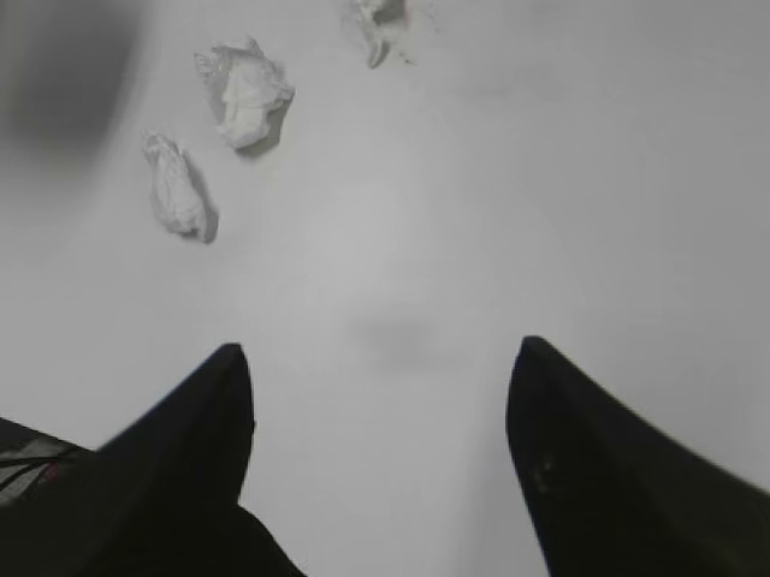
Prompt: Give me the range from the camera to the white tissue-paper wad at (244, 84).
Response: 33.5 cm from the camera.

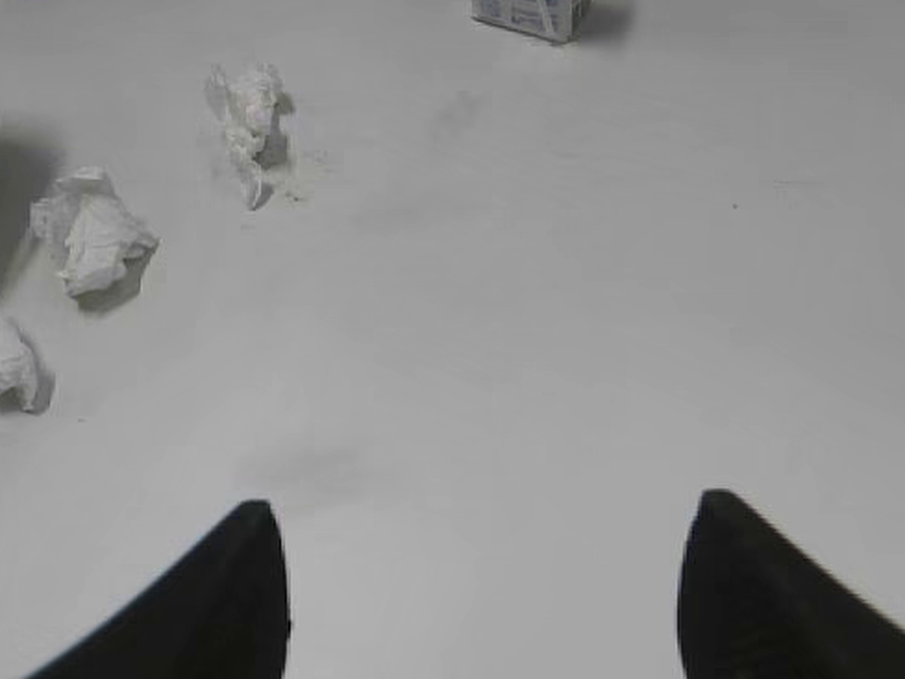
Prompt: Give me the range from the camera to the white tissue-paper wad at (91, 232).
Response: 42.7 cm from the camera.

